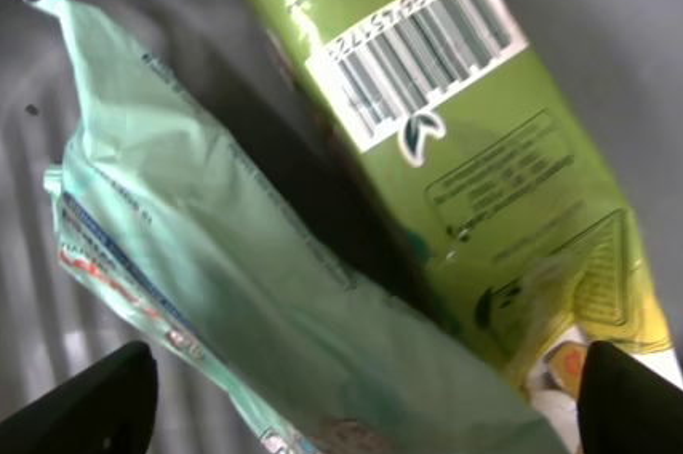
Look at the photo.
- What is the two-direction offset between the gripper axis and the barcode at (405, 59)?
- right: 0.9cm, up: 5.3cm
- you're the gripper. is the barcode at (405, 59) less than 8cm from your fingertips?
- yes
